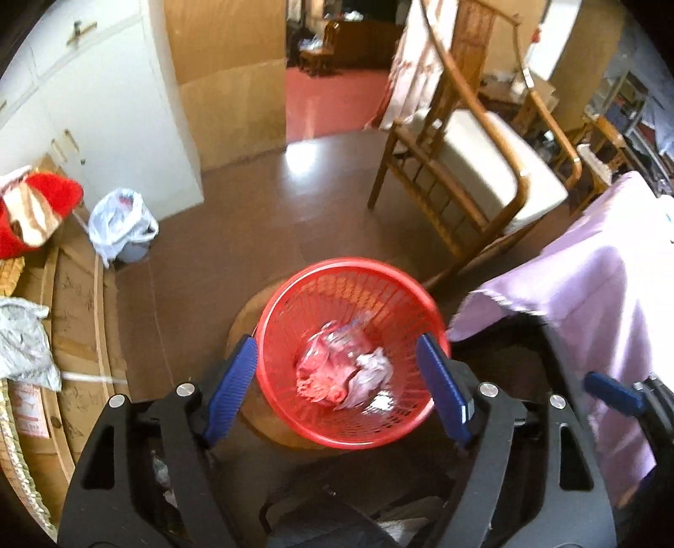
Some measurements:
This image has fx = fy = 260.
Q1. Identify whichever of the point at (205, 337) and the point at (556, 326) lies farther from the camera.
A1. The point at (205, 337).

Q2. Less than 100 cm from the camera: is that where the wooden chair near (485, 160) is? True or false? Write NOT_FOUND for anything that's not in the picture.
A2. True.

Q3. camera to the plastic bag near (122, 228) distance pls
Write NOT_FOUND for anything that's not in the picture.
A3. 67.5 cm.

Q4. Could you estimate how far the point at (424, 163) is from the camera?
A4. 67.7 cm.

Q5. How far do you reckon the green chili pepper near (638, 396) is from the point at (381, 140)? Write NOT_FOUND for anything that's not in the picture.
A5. NOT_FOUND

